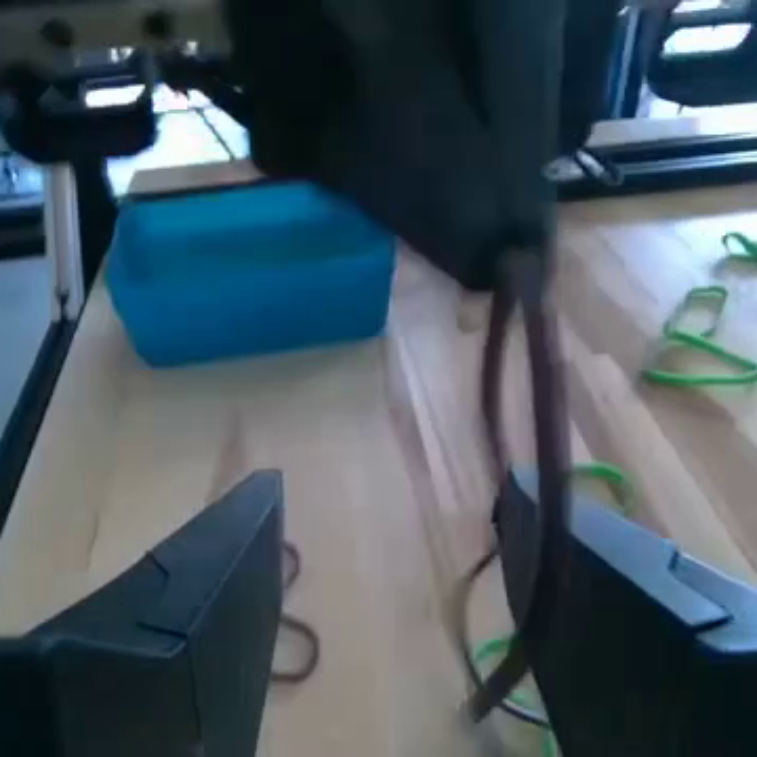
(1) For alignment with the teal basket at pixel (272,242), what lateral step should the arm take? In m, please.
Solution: 0.061 m to the left, roughly.
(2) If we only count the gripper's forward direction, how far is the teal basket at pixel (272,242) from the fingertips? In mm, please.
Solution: 436 mm ahead.
